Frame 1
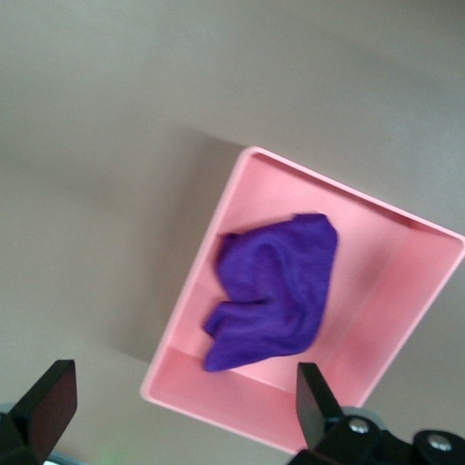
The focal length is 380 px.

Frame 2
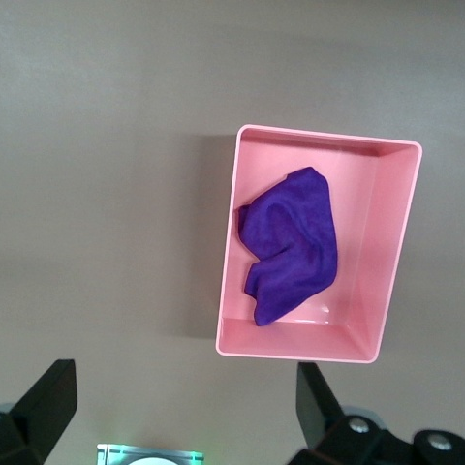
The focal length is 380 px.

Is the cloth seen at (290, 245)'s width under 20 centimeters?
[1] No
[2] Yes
[2]
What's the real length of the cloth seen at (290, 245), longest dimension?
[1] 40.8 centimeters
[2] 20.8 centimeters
[2]
